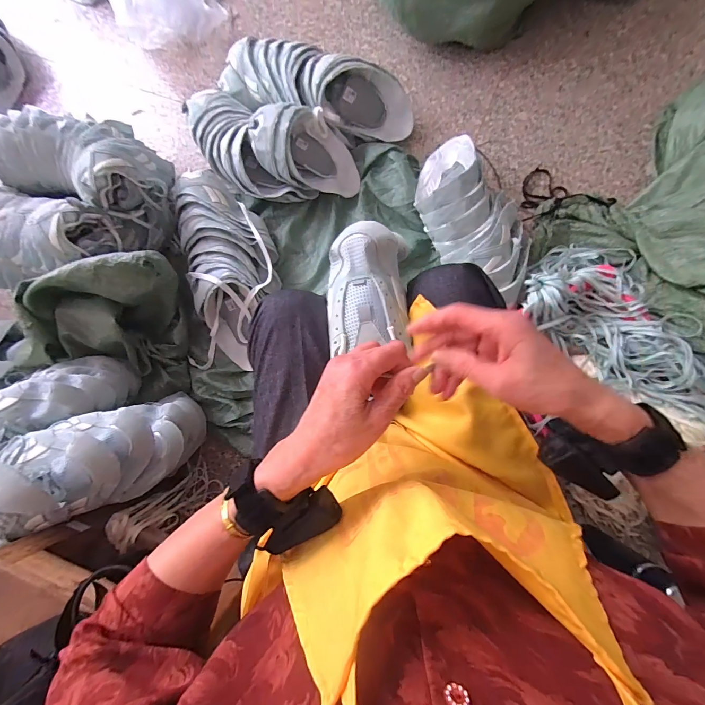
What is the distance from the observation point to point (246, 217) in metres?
0.822

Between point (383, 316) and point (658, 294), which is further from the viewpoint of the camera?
point (658, 294)

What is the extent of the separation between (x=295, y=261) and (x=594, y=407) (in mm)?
768

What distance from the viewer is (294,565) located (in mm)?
271

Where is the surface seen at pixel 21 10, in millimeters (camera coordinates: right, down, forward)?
(-1054, -1090, 1072)

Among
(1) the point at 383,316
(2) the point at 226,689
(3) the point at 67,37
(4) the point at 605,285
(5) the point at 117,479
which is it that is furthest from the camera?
(3) the point at 67,37

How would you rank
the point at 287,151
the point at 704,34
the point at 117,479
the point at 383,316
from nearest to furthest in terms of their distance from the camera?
the point at 383,316 < the point at 117,479 < the point at 287,151 < the point at 704,34

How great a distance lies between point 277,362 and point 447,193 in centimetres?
52.5

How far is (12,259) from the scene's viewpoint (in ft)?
2.360

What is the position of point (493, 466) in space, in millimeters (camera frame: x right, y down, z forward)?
(155, 125, 370)

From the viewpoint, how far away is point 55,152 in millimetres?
698

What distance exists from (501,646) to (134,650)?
0.246 meters

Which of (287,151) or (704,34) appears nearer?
(287,151)

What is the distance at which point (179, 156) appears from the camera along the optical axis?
961 millimetres

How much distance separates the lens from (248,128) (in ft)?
2.492

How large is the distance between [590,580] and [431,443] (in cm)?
18.7

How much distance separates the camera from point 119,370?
0.793 meters

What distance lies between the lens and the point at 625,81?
33.38 inches

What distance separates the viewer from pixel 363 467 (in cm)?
37.1

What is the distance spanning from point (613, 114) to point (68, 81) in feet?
5.113

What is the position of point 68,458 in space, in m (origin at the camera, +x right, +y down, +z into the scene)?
(-0.433, 0.161, 0.511)

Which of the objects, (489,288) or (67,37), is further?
(67,37)

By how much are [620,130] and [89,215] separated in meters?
1.224
